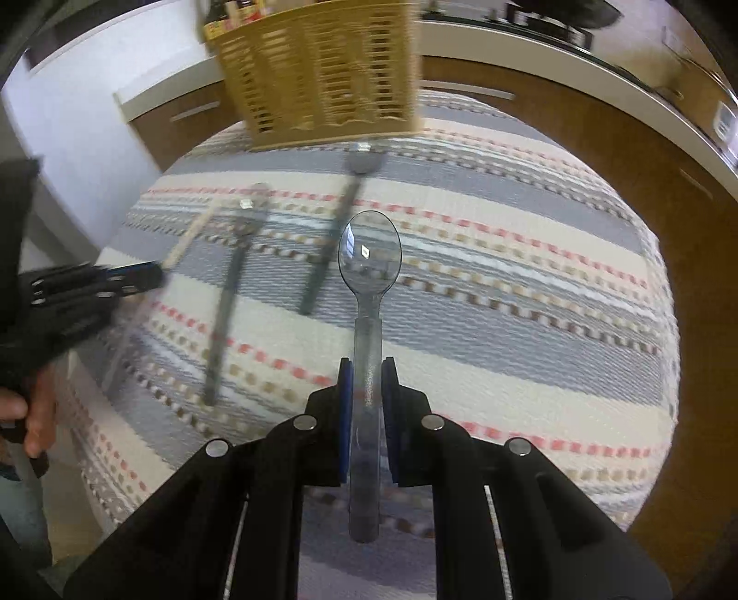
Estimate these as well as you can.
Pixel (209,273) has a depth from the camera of 19cm.
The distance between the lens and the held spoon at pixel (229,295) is 18cm.
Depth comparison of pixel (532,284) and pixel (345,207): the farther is pixel (345,207).
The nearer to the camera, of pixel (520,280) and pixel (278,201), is pixel (520,280).
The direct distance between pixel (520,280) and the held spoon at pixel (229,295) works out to 19cm.
